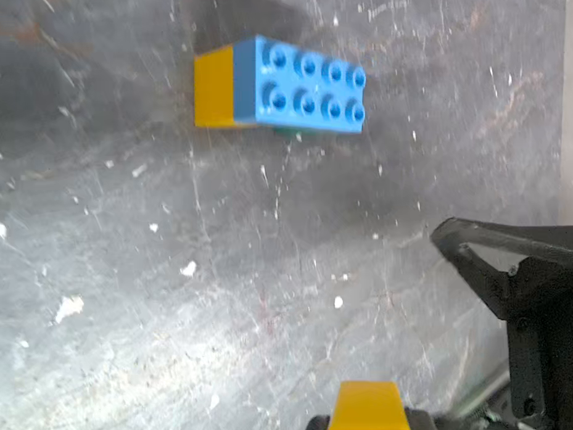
### Find the distance between point (48, 401) and the camera. Report lengths in centimetres. Reply in plain English.
Point (48, 401) sits about 19.7 centimetres away.

### Find the distance between point (341, 24) and the camera. Report lengths in centimetres. Reply in plain English.
Point (341, 24) sits about 27.4 centimetres away.

### Find the distance between point (96, 335) and the camera. Report lengths in centimetres. Reply in plain English.
Point (96, 335) sits about 20.5 centimetres away.

### Find the distance between point (258, 164) and the camera. Report lengths in centimetres. Reply in plain English.
Point (258, 164) sits about 24.6 centimetres away.

### Find the distance between point (325, 83) and the camera. Report lengths in centimetres. Reply in plain English.
Point (325, 83) sits about 19.4 centimetres away.

